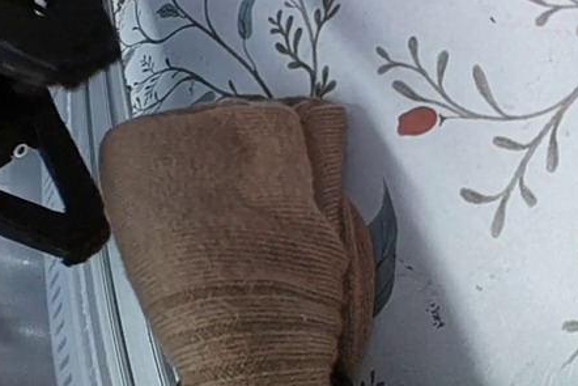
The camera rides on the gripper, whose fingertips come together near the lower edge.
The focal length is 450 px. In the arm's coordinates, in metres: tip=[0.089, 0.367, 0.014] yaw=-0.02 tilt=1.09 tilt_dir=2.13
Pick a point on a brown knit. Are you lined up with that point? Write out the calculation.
Brown knit: at (241, 237)
Where the gripper would land, going straight down: (304, 365)
Error right in the image: about 0.017 m (as if seen from straight overhead; perspective puts the point's pixel left of the landing spot)
Error up in the image: about 0.026 m
Image right, in the arm's axes = (cos(yaw), sin(yaw)) = (cos(-0.02), sin(-0.02)) = (1.000, -0.020)
Image up, in the arm's axes = (-sin(yaw), cos(yaw)) = (0.020, 1.000)
Move = error right * image right + error up * image up = 0.017 * (1.000, -0.020) + 0.026 * (0.020, 1.000) = (0.018, 0.026) m
New position = tip + move = (0.089, 0.367) + (0.018, 0.026) = (0.107, 0.393) m
Distance to move = sqrt(0.018^2 + 0.026^2) = 0.032 m
Lined up (within 0.02 m)? 0.032 >= 0.02, so no
